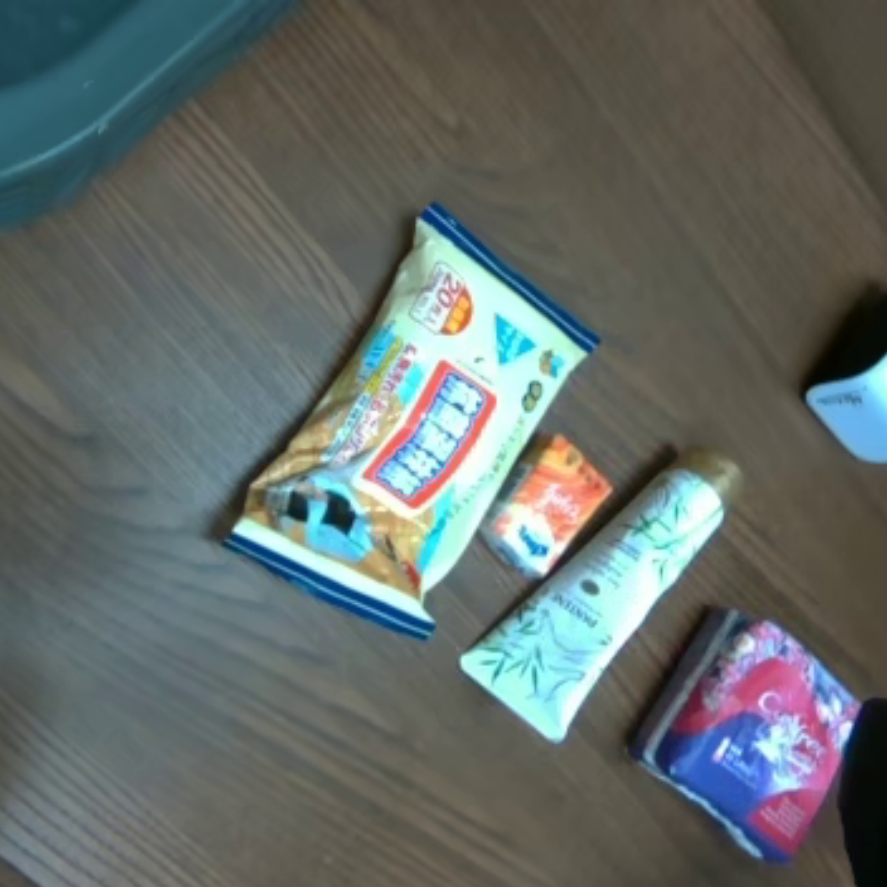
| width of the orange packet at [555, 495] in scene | 55 mm |
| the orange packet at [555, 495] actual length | 81 mm |
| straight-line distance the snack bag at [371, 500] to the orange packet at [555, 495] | 115 mm |
